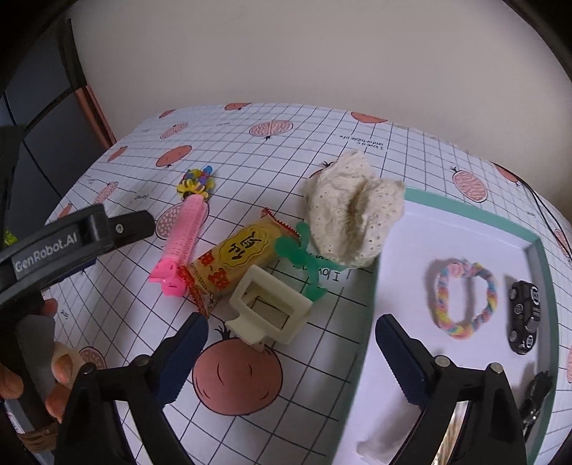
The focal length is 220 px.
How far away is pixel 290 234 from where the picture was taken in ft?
0.591

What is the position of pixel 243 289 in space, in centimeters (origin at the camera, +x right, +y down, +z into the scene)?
(-3.0, 2.5, 15.6)

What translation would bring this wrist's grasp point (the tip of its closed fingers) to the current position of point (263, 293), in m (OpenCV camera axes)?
(-0.017, -0.008, 0.027)

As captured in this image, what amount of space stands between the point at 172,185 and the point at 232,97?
1.146 ft

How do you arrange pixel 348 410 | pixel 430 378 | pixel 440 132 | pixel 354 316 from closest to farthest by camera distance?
pixel 430 378 → pixel 348 410 → pixel 354 316 → pixel 440 132

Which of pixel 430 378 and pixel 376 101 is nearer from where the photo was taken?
pixel 430 378

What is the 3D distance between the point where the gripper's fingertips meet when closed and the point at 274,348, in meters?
0.037

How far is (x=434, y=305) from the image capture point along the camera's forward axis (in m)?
0.145

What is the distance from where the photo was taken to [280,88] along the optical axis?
1.250 feet

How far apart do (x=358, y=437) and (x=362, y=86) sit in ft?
1.642

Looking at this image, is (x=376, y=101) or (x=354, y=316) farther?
(x=376, y=101)

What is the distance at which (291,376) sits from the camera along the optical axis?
135mm

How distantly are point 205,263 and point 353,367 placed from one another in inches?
5.53

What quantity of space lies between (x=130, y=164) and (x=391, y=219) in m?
0.449

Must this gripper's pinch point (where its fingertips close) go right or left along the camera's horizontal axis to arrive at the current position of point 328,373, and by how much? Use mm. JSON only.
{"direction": "right", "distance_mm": 29}

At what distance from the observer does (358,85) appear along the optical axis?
1.034 feet

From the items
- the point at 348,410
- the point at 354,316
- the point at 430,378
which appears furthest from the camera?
the point at 354,316

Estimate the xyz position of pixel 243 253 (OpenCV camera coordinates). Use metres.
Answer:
(-0.033, 0.000, 0.176)

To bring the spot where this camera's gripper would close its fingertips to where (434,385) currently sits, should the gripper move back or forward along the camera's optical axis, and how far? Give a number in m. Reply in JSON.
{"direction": "back", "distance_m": 0.076}

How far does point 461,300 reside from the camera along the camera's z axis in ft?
0.457

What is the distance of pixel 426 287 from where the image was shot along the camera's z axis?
6.11 inches

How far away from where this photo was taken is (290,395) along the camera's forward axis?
0.419 feet

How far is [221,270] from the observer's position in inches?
6.71

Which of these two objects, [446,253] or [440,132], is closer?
[446,253]

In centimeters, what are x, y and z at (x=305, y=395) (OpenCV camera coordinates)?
(1.4, 9.6, 12.6)

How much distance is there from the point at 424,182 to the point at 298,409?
259 mm

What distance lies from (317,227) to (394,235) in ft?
0.240
